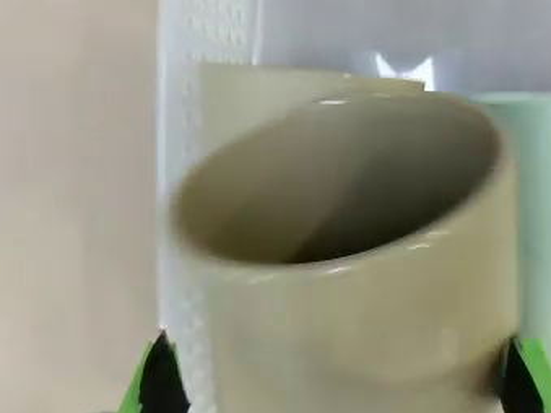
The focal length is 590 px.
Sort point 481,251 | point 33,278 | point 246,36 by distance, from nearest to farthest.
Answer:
point 481,251 < point 246,36 < point 33,278

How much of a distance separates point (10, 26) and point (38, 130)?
65 mm

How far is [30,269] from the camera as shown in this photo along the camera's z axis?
1.084 ft

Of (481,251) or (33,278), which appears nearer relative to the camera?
(481,251)

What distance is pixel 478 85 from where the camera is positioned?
246mm

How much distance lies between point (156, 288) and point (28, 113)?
12.4 cm

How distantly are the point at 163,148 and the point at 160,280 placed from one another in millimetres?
109

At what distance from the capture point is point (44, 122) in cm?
31.3

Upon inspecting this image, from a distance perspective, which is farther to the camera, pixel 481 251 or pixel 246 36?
pixel 246 36

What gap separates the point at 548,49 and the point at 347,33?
0.09 meters

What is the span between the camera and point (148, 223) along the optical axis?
302 mm

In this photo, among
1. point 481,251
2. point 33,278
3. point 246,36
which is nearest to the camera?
point 481,251

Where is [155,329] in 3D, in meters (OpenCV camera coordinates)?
(-0.065, 0.066, 0.310)

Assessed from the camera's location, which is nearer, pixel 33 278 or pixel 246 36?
pixel 246 36

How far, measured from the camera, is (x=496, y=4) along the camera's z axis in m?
0.24

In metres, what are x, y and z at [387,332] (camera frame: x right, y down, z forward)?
(0.023, 0.026, 0.118)

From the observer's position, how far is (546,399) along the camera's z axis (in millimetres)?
103

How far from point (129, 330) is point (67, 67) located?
0.15 metres

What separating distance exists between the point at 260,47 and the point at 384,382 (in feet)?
0.62

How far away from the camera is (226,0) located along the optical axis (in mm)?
244

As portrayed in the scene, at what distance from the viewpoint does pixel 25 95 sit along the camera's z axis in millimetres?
315

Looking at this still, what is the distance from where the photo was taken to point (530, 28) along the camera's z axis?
0.23 meters

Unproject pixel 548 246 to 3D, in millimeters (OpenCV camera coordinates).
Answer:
(83, 13, 166)
